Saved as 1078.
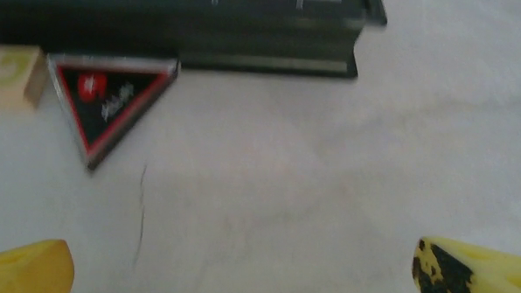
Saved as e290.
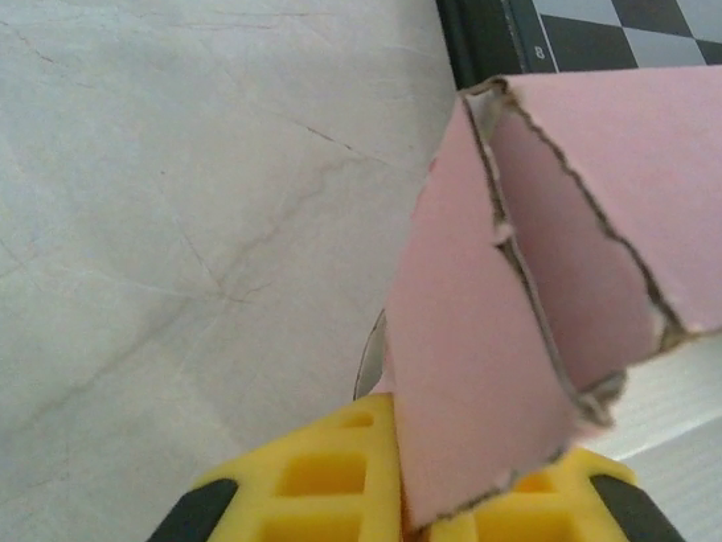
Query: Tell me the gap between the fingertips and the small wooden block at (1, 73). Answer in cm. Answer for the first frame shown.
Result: 14.6
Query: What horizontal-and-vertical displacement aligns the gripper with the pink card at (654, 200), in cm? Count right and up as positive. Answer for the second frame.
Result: +2.3, +5.3
